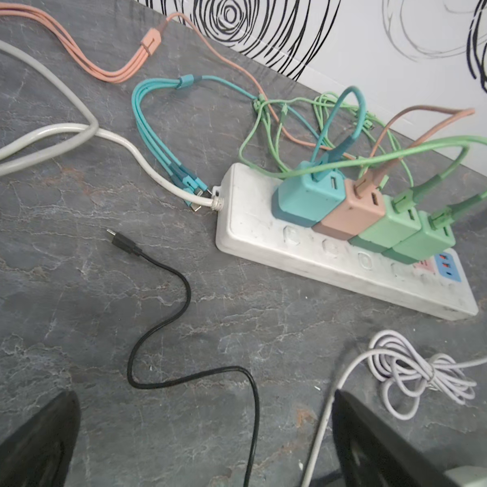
Suppose this picture is shown in a mirrored, selfie-style preview. Does the teal plug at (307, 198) appear on the left or right side of the long power strip? Answer: right
Scanning the photo bottom row first and moving up, which gets encountered later, the long power strip or the teal plug? Answer: the teal plug
If the long power strip were shoved sideways into the teal plug, which side of the long power strip would take the hit, left or right, as the camera sees it? Answer: left
